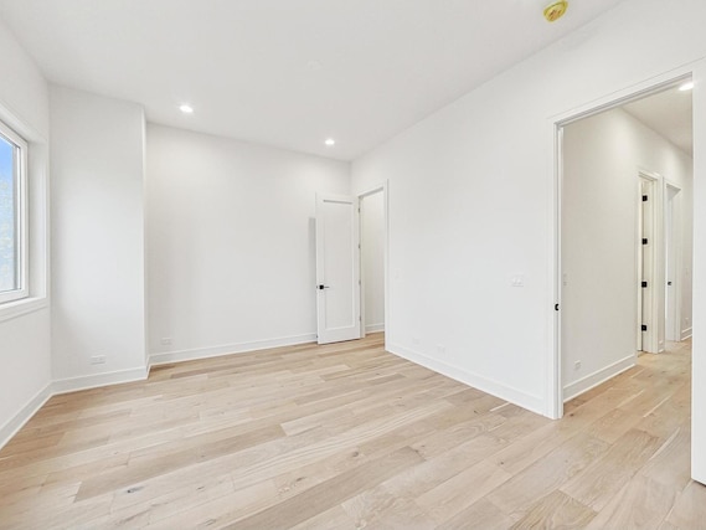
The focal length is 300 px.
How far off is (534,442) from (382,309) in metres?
3.53

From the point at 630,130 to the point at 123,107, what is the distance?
5542 millimetres

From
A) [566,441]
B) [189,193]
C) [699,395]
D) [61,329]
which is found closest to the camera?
[699,395]

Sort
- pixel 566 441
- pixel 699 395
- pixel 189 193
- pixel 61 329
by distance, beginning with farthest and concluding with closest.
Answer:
pixel 189 193
pixel 61 329
pixel 566 441
pixel 699 395

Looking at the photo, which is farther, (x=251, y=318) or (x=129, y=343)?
(x=251, y=318)

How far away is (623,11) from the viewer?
1895 mm

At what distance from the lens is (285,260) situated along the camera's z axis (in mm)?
4452

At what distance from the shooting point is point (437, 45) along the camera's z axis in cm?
230

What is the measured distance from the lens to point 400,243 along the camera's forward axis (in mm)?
3912

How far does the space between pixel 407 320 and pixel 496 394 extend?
4.41ft

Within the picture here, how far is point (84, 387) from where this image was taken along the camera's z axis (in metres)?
2.91

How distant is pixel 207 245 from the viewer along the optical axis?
3.92 metres

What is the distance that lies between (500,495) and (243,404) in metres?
2.04

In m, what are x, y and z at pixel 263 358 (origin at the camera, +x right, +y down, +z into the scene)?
(-1.16, 1.21, 3.87)

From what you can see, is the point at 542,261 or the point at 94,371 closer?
the point at 542,261

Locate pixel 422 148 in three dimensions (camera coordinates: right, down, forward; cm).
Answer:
(83, -139, 353)

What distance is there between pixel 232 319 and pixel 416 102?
11.5 ft

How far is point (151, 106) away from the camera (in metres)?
3.19

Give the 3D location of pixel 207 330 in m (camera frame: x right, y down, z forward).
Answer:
(-1.90, 0.86, 3.90)

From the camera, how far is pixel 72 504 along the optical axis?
5.02ft

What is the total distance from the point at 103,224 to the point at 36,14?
1.65 metres

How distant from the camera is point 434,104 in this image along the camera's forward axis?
3.20 meters

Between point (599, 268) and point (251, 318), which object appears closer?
point (599, 268)
